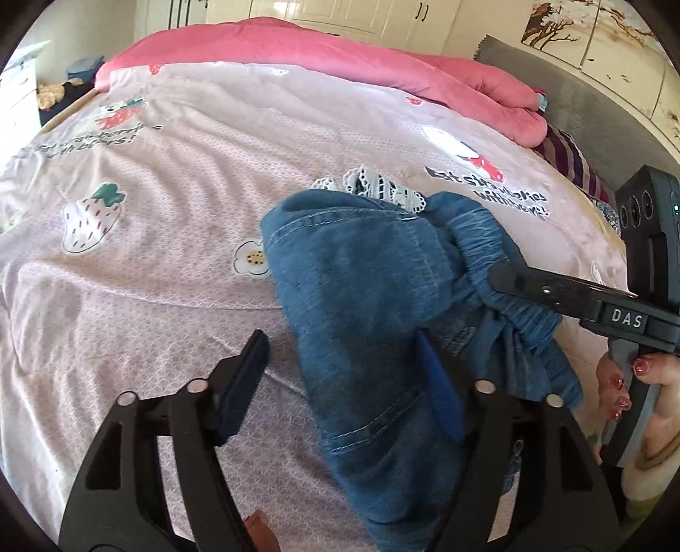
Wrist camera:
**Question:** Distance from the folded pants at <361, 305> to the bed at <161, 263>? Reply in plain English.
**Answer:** roughly 12 centimeters

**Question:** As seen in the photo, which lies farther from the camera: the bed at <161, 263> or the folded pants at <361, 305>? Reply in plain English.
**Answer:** The bed is further.

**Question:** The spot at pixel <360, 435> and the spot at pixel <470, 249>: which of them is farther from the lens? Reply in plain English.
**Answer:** The spot at pixel <470, 249> is further away.

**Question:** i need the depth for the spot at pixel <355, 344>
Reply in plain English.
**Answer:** 9 centimeters.

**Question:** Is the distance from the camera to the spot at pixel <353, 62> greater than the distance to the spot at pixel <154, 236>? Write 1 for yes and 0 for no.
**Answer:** 1

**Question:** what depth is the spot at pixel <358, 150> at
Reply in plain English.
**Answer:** That's 27 centimeters.

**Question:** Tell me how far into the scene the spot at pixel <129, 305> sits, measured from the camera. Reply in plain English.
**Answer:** Depth: 11 centimeters.

